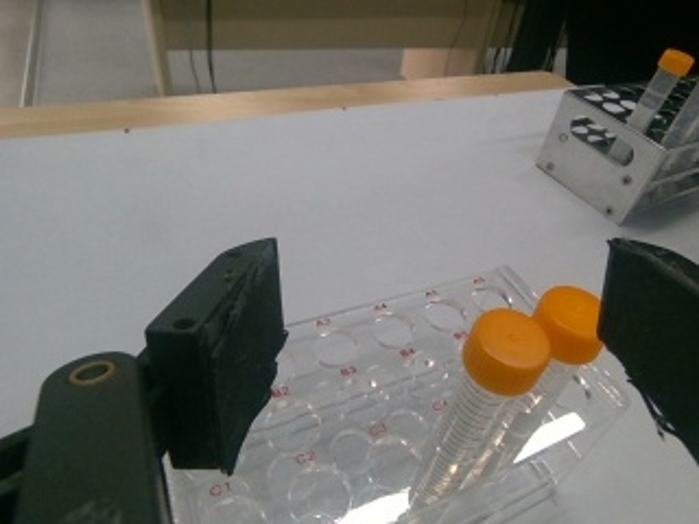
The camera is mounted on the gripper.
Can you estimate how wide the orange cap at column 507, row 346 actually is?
~2.0 cm
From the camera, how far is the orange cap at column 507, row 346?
~11.8 cm
